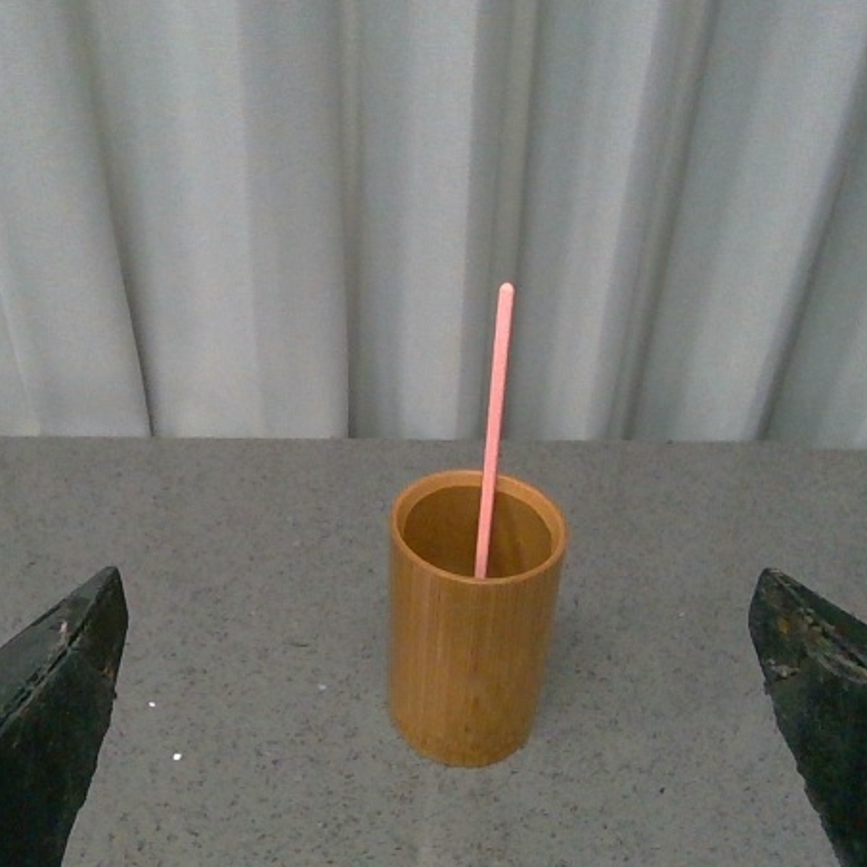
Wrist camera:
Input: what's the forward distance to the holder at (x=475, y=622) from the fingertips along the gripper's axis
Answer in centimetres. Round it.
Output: Roughly 17 cm
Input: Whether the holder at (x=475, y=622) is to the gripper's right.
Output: Yes
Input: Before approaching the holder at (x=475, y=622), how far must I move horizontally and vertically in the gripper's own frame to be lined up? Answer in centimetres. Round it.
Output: 4 cm to the right, then 18 cm down
